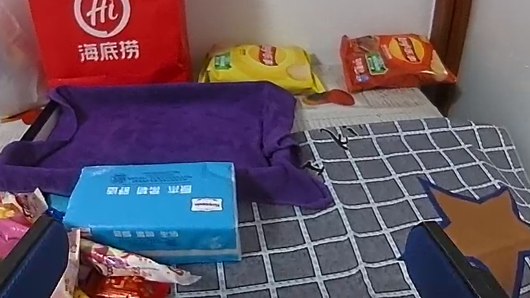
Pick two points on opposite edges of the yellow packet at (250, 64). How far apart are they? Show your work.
Actual size ≈ 16.7 cm
Opposite edges: (208, 59), (314, 72)
Size in pixels = sqrt((314 - 208)^2 + (72 - 59)^2) = 107 px
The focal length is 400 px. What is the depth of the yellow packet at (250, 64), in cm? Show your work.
Distance = focal length * actual size / size in pixels = 400 * 16.7 / 107 = 62.4 cm
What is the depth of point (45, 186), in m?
0.40
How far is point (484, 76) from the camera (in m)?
0.59
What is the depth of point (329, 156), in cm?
46.6
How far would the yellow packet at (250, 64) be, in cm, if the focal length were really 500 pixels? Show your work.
Distance = focal length * actual size / size in pixels = 500 * 16.7 / 107 = 78.0 cm
